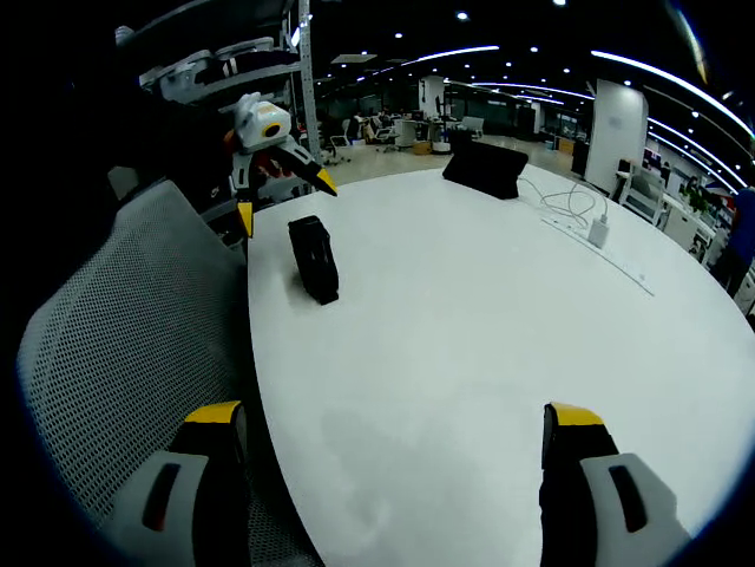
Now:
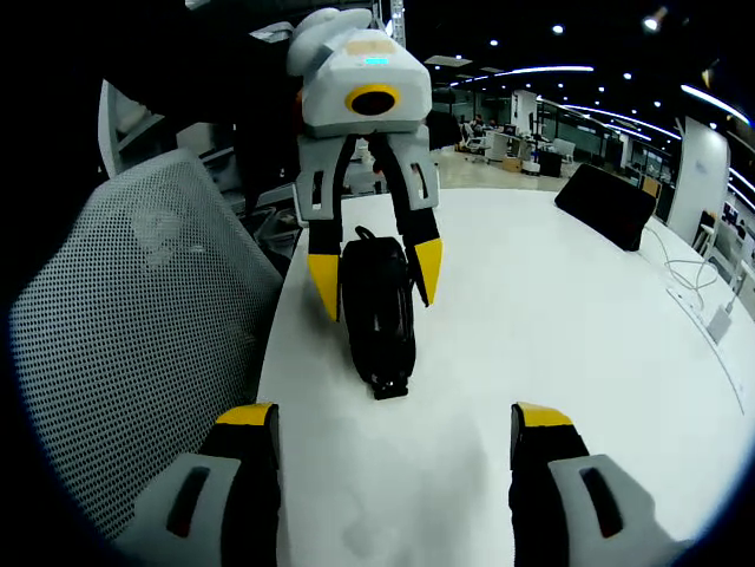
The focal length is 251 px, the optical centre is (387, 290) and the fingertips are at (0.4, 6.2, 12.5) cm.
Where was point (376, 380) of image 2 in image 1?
[320, 296]
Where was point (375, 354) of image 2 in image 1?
[315, 278]
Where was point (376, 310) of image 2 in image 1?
[312, 248]
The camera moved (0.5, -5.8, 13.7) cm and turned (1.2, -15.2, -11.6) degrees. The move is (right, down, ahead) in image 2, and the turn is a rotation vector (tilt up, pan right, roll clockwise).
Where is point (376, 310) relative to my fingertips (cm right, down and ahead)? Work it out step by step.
Same point in image 1: (312, 248)
Lens distortion: small
With the camera's turn undone = (312, 248) rotated by (-1.2, 15.2, 11.6) degrees = (389, 248)
Disparity in y = 248 - 310 = -62 px
Pixels from centre = 248 - 290 = -42 px
Depth = (focal length · move down - pixels from centre · move ahead) / disparity = (251 · (-5.8) - (-42) · 13.7) / (-62) = (-1455.8 - (-575.4)) / (-62) = -880.4 / (-62) = 14.2 cm
Right of the camera = (x - centre x) · depth / focal length = (376 - 387) · 14.2 / 251 = -0.6 cm
Down from the camera = (y - centre y) · depth / focal length = (310 - 290) · 14.2 / 251 = 1.1 cm
From the fingertips = (right, down, depth) - fingertips = (-0.6, 1.1, 14.2) - (0.4, 6.2, 12.5) = (-1.0, -5.1, 1.7) cm
Would the fingertips close on that exact spot? no
